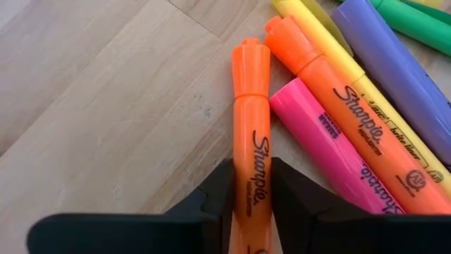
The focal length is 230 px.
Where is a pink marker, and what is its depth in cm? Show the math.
Pixel: (331, 155)
Opposite edges: (319, 169), (351, 144)
Size in pixels = sqrt((351 - 319)^2 + (169 - 144)^2) = 41 px
Real size: about 1.7 cm
Distance from the camera = focal length * real size / size in pixels = 230 * 1.7 / 41 = 9.5 cm
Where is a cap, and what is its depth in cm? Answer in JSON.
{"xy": [251, 67], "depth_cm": 9.5}
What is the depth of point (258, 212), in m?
0.09
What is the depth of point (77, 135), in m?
0.10
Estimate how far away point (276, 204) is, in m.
0.09
